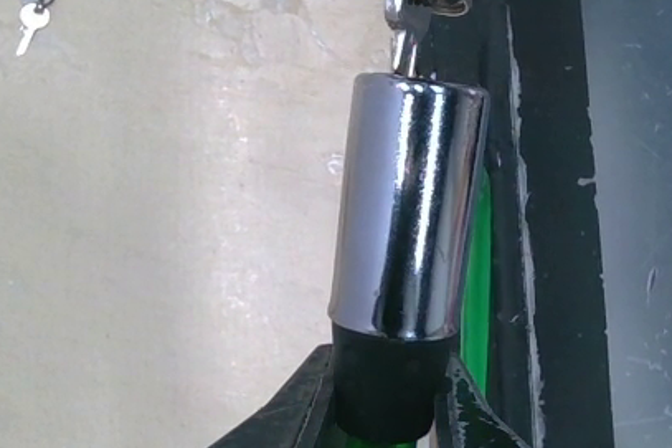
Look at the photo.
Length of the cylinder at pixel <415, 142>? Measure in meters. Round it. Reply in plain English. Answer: Approximately 0.04 m.
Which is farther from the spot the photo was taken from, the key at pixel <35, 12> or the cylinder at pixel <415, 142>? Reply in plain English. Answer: The key is further away.
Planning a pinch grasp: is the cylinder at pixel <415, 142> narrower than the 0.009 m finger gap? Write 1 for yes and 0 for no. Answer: 0
